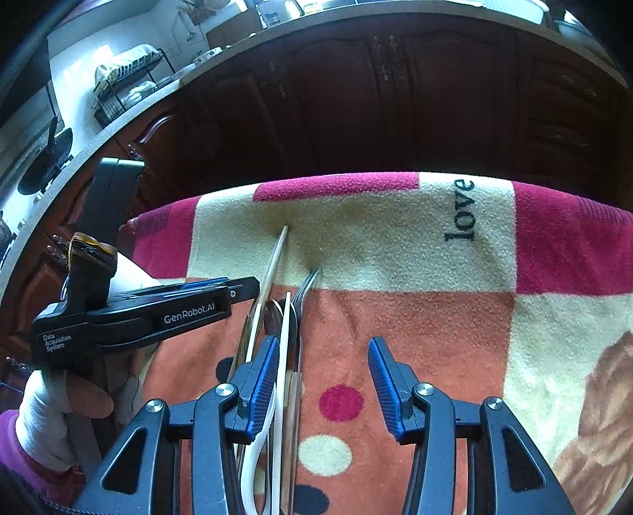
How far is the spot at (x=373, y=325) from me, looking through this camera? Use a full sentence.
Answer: The z-distance from the camera to the spot at (x=373, y=325) is 17.9 cm.
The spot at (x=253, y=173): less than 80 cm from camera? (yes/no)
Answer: no
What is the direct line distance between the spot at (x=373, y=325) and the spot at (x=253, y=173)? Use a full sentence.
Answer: The 3D distance between the spot at (x=373, y=325) and the spot at (x=253, y=173) comes to 112.9 cm.
